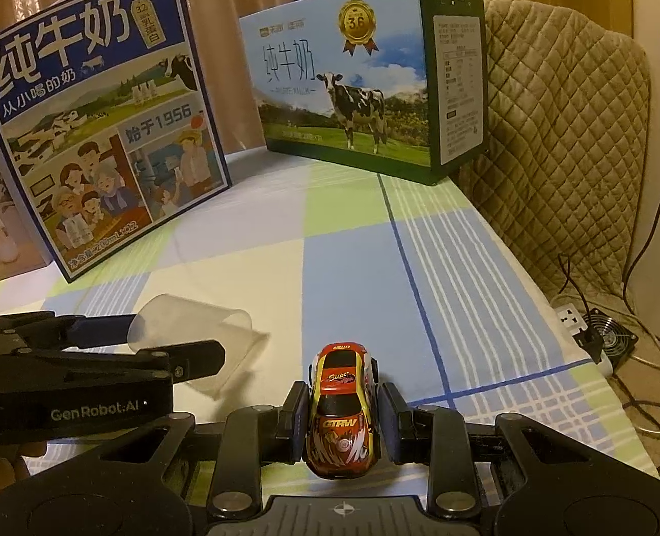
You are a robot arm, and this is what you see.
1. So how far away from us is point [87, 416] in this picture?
Approx. 101 mm.
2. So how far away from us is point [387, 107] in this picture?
Approx. 340 mm.
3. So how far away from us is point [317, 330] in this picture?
Approx. 233 mm.
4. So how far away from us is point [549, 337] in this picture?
Approx. 195 mm.
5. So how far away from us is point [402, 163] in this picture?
Approx. 370 mm.
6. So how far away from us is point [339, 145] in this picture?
Approx. 419 mm.
